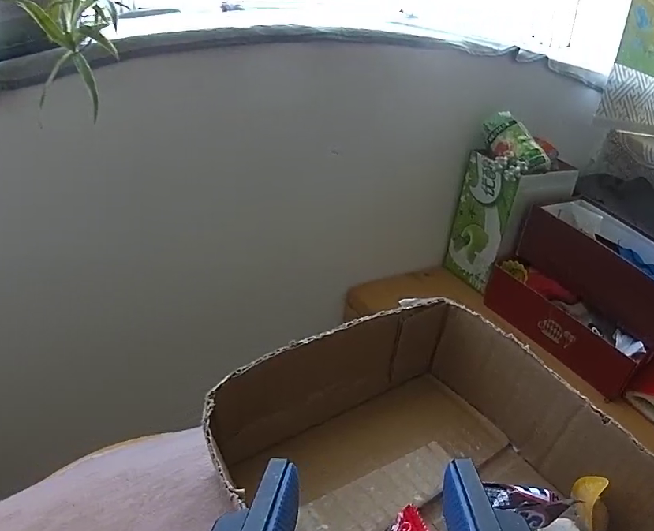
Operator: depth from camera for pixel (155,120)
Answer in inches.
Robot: Somewhere near 21.2 inches.
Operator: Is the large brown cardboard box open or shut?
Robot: The large cardboard box is open at the top.
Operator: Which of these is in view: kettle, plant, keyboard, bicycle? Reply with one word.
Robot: Plant
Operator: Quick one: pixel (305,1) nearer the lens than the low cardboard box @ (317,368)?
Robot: no
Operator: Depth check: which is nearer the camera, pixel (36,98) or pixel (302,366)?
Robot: The nearer one is pixel (302,366).
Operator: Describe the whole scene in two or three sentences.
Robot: A large brown cardboard box with rough-cut edges sits in front of a plain grey wall, with two blue-grey gripper fingers reaching over it. To the right, a green and white carton and dark red boxes holding assorted items rest on a wooden surface. Green leaves hang down at the top left, near a bright window.
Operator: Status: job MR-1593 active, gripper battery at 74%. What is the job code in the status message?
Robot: MR-1593
